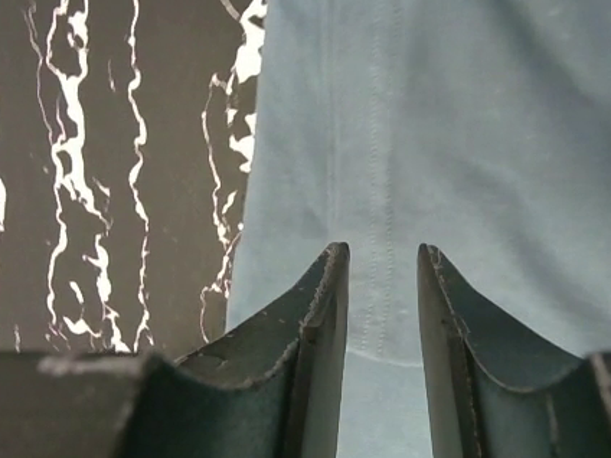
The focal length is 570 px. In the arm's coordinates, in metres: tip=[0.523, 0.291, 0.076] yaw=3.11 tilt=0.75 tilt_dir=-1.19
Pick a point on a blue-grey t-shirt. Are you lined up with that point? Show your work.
Blue-grey t-shirt: pixel (554, 79)
Where the gripper would land if it went straight down: (435, 212)
Offset right in the picture: about 0.038 m
Offset up in the picture: about 0.045 m
Picture right, in the arm's axes = (cos(yaw), sin(yaw)) = (cos(3.11), sin(3.11)) = (-1.000, 0.032)
Picture up, in the arm's axes = (-sin(yaw), cos(yaw)) = (-0.032, -1.000)
Move = offset right * picture right + offset up * picture up = 0.038 * (-1.000, 0.032) + 0.045 * (-0.032, -1.000) = (-0.039, -0.044) m
Target = tip + move = (0.523, 0.291) + (-0.039, -0.044) = (0.484, 0.247) m
Length of the move = sqrt((-0.039)^2 + (-0.044)^2) = 0.059 m
Lined up (within 0.02 m)? 0.059 >= 0.02, so no
